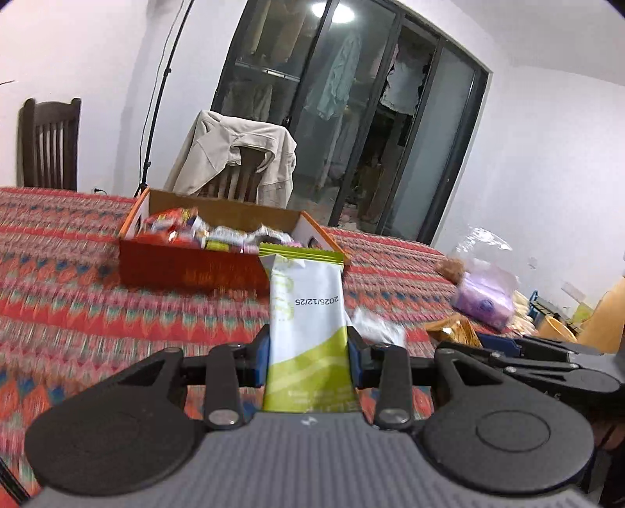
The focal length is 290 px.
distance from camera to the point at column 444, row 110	2.25 meters
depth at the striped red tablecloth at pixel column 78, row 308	0.26 meters
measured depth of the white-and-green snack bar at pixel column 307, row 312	0.14 meters
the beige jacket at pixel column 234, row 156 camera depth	1.23 meters
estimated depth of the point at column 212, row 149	1.18 meters
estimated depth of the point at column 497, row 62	2.02 meters
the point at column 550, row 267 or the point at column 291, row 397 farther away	the point at column 550, row 267
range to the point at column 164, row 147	1.60 meters
